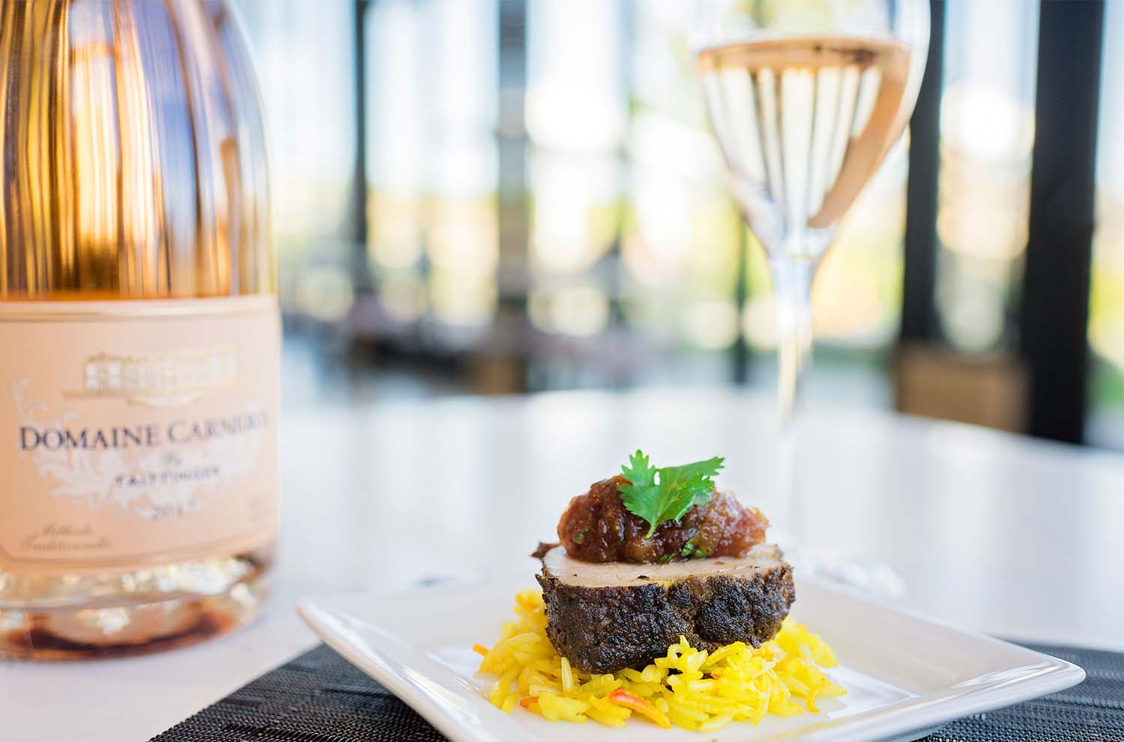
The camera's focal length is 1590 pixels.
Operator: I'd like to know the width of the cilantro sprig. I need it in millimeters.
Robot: 25
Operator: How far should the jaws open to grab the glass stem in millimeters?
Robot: 8
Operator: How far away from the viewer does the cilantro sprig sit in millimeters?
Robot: 421
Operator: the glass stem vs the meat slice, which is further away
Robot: glass stem
